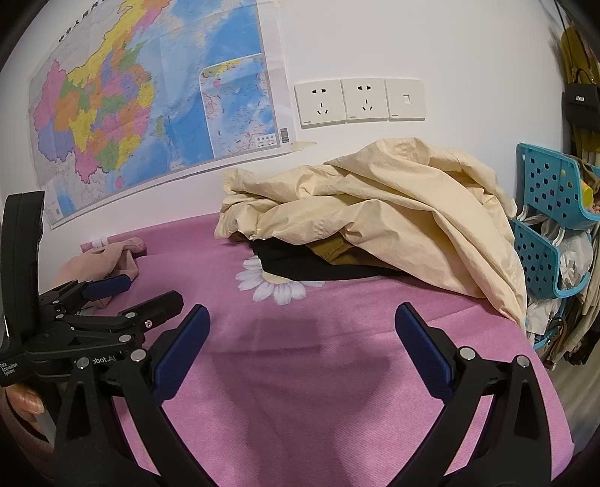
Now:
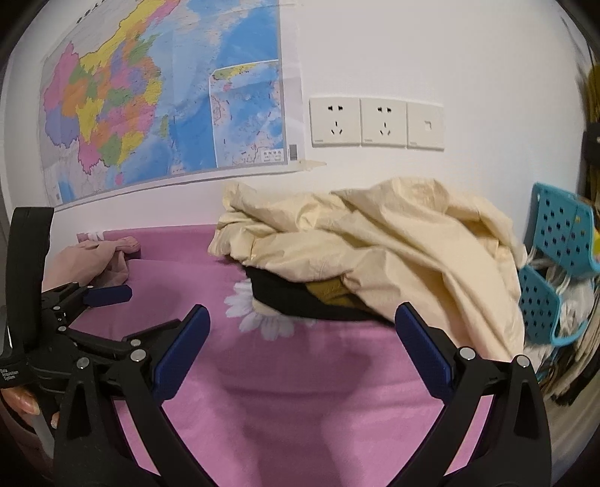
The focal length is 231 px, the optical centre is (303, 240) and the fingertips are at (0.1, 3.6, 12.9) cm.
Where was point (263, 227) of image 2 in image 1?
[265, 202]
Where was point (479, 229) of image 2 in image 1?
[463, 180]
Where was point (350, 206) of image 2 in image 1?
[343, 171]
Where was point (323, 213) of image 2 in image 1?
[319, 182]
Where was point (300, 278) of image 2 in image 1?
[305, 239]
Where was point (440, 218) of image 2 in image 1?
[424, 168]
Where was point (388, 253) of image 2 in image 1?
[382, 202]
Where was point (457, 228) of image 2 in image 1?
[441, 176]
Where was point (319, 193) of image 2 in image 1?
[313, 165]
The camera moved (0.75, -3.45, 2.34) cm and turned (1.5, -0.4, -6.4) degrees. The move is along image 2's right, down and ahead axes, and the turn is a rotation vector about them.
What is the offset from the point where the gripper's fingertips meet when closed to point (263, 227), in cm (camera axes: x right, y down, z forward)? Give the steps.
Same point in image 1: (265, 202)
Lens distortion: small
Corrected for the turn = (265, 202) rotated by (-1.5, 0.4, 6.4) degrees = (271, 204)
Shift in y = 204 - 227 = -23 px
Pixels from centre = 204 - 240 = -36 px
Depth = (focal length · move down - pixels from centre · move ahead) / shift = (231 · (-3.45) - (-36) · 2.34) / (-23) = (-796.95 - (-84.24)) / (-23) = -712.71 / (-23) = 31.0 cm
Right of the camera = (x - centre x) · depth / focal length = (263 - 303) · 31.0 / 231 = -5.4 cm
Down from the camera = (y - centre y) · depth / focal length = (227 - 240) · 31.0 / 231 = -1.7 cm
Offset = (right, down, depth) - fingertips = (-5.4, -1.7, 31.0) - (0.1, 3.6, 12.9) = (-5.5, -5.3, 18.1) cm
Would the fingertips close on that exact spot? no
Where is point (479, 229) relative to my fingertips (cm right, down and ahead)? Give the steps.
Same point in image 1: (463, 180)
Lens distortion: too large to triangulate
Depth ≈ 20.6 cm
Right of the camera ≈ 19.9 cm
Down from the camera ≈ -1.3 cm
Offset = (right, down, depth) - fingertips = (19.9, -1.3, 20.6) - (0.1, 3.6, 12.9) = (19.8, -4.9, 7.7) cm
Would the fingertips close on that exact spot? no
